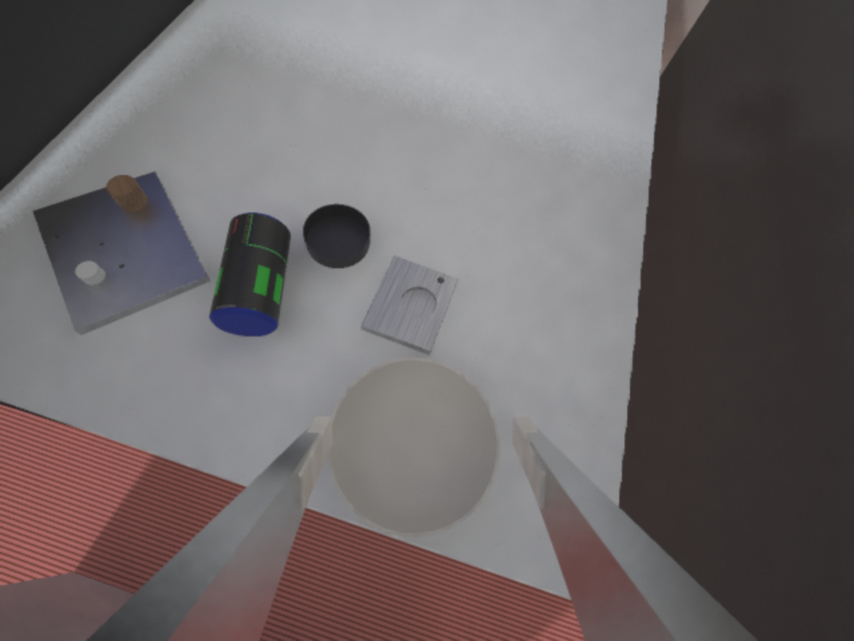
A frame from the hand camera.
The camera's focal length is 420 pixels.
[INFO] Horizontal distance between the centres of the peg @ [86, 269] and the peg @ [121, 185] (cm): 10.5 cm
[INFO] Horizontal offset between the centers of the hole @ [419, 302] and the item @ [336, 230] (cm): 13.2 cm
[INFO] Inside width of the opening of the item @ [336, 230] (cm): 7.7 cm
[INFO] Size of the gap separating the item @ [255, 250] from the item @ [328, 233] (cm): 1.4 cm
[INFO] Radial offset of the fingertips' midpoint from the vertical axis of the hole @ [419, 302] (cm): 19.7 cm
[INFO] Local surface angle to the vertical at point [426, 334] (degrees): 90°
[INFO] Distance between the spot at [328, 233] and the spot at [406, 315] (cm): 15.0 cm
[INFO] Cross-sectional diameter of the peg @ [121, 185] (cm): 3.1 cm
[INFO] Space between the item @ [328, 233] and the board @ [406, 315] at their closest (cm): 3.3 cm
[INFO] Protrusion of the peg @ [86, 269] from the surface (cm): 1.4 cm
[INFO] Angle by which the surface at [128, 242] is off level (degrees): 0°
